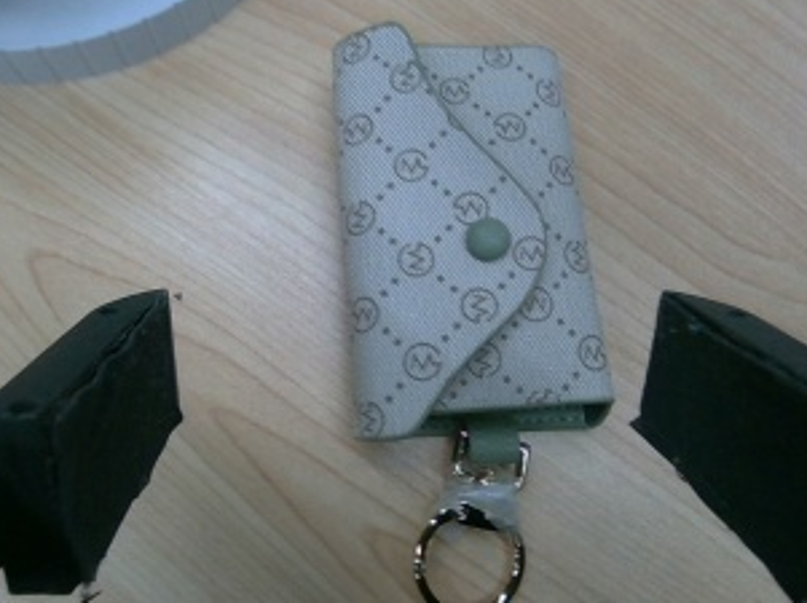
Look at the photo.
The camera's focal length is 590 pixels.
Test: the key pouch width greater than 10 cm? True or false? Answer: False
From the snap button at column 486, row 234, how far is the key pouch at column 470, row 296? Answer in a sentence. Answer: A straight line from the snap button at column 486, row 234 to the key pouch at column 470, row 296 would be 1.5 cm long.
